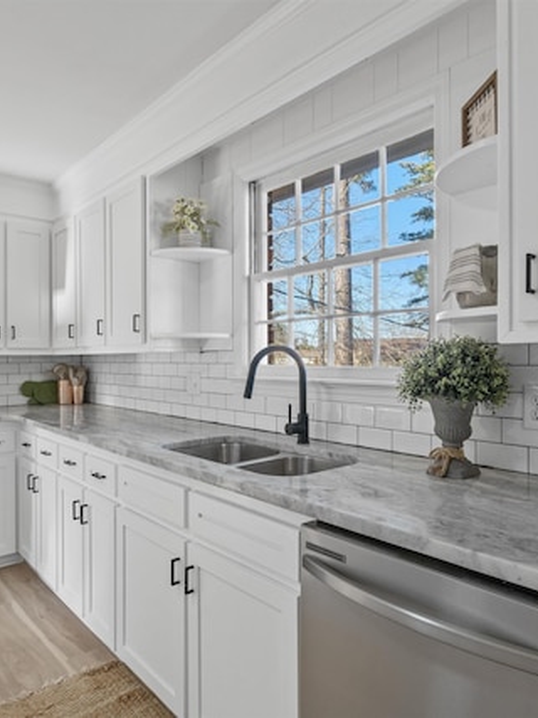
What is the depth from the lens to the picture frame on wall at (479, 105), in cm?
148.3
